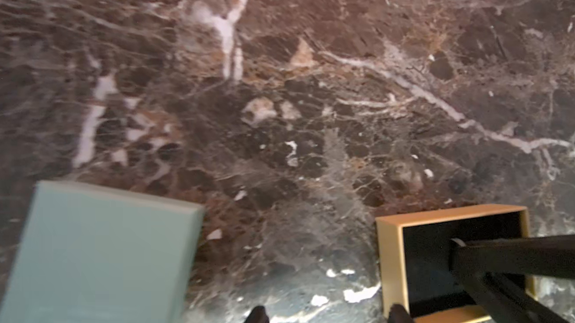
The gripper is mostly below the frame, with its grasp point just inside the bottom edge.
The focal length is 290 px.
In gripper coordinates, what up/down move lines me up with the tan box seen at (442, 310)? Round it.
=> Down by 0.05 m.
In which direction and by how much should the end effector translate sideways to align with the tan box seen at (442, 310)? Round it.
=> Right by 0.06 m.
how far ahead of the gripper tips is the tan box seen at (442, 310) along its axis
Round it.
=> 0.04 m.
